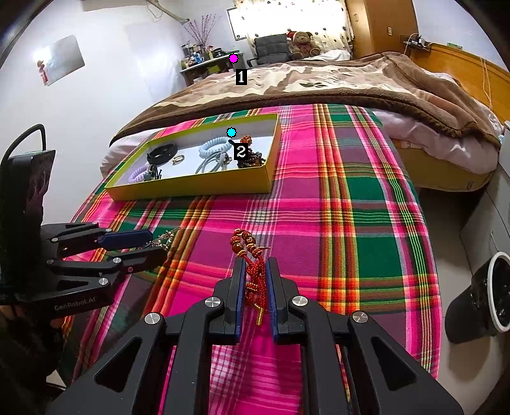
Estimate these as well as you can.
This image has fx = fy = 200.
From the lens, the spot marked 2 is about 0.308 metres away.
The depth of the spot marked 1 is 1.796 metres.
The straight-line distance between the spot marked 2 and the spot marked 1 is 2.277 metres.
